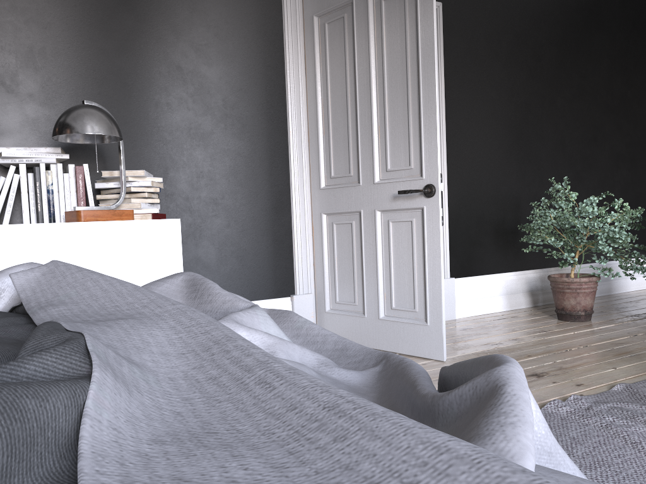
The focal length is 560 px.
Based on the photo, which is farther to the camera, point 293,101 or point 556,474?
point 293,101

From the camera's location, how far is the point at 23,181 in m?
2.80

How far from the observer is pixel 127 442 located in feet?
1.18

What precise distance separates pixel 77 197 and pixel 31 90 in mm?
718

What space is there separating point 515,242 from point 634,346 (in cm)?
167

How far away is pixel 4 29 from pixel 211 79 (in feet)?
3.78

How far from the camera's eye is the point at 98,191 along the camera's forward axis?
10.7 ft

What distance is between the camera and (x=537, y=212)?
14.4 feet

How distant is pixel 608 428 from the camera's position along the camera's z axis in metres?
2.10

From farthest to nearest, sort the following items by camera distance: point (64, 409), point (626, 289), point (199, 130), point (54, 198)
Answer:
1. point (626, 289)
2. point (199, 130)
3. point (54, 198)
4. point (64, 409)

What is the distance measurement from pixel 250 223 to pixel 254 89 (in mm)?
888

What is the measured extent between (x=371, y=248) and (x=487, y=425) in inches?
125

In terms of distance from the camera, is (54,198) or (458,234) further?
(458,234)

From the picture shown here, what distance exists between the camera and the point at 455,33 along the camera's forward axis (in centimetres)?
452

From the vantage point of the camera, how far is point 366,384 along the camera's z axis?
0.78m

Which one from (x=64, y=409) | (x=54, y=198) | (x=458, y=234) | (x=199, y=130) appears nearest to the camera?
(x=64, y=409)

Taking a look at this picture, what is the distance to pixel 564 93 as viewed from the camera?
517 centimetres

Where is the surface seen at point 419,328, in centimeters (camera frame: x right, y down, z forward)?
(58, 45, 332)

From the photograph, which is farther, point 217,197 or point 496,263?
point 496,263

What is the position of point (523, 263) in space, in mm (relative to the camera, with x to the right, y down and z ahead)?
(1783, 94, 4979)

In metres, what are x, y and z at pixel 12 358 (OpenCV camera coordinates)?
(-0.34, 0.12, 0.62)

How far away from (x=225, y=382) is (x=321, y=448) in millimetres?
194

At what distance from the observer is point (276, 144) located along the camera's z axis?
12.5 feet
